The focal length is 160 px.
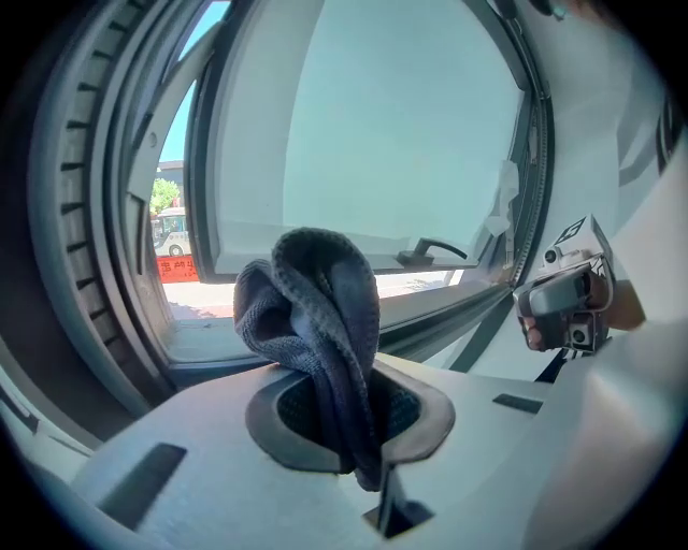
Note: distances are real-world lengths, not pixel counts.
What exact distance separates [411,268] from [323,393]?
318 mm

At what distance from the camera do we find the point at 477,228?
469 mm

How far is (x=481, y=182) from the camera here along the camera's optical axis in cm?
35.6

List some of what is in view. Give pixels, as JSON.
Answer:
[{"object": "red sign", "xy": [175, 269]}]

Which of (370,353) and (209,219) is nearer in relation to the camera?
(370,353)

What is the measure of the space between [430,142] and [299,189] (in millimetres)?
273

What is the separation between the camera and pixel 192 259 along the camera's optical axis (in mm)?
159

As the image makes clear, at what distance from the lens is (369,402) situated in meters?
0.076

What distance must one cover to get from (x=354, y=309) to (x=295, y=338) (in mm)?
31

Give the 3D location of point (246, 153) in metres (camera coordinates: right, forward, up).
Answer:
(-0.118, 0.152, 0.145)

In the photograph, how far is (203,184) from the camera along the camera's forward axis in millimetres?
129

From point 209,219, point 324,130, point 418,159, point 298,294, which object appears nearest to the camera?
point 298,294

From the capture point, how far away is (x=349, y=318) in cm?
7.4

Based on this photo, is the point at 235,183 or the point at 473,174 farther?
the point at 473,174

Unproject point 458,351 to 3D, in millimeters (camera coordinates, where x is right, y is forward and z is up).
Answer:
(513, 598, -357)

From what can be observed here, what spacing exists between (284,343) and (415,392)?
0.061 meters

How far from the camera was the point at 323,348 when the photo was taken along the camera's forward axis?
6.7 cm

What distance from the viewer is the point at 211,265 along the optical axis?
170mm
